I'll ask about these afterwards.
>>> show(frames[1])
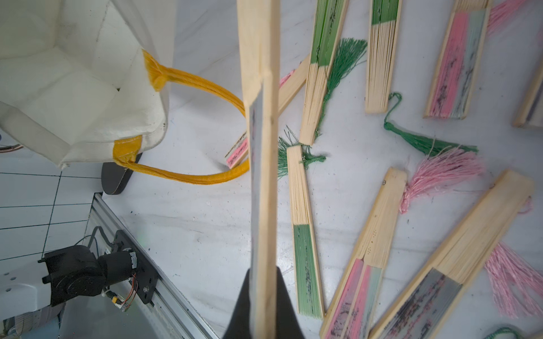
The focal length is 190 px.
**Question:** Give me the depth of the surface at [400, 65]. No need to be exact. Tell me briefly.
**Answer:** Roughly 23 cm from the viewpoint.

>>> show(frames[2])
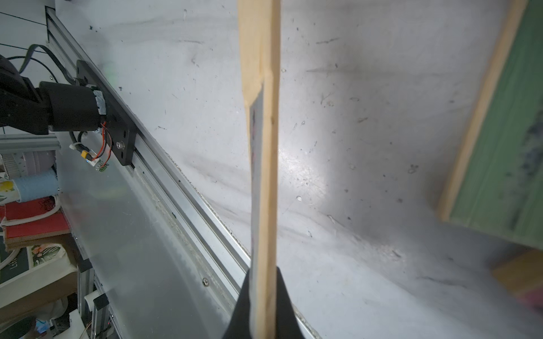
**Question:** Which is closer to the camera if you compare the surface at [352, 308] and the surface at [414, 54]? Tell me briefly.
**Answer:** Going with the surface at [414, 54].

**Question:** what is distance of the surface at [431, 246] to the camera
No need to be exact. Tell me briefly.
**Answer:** 10 cm from the camera.

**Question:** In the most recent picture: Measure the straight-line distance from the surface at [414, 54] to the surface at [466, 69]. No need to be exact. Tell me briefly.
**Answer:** Close to 2 cm.

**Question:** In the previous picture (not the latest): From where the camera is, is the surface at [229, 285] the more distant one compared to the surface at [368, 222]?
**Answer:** yes

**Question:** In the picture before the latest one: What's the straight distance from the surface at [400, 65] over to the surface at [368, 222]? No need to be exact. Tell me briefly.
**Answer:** ~18 cm

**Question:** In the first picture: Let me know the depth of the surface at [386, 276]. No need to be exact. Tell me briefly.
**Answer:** Somewhere near 21 cm.

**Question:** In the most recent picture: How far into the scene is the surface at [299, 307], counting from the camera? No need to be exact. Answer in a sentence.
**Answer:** It's about 16 cm away.

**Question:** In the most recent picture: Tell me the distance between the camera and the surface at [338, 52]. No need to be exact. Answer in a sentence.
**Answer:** The surface at [338, 52] sits about 11 cm away.

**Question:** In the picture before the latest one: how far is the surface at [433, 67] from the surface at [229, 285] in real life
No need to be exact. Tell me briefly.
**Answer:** About 39 cm, straight-line.

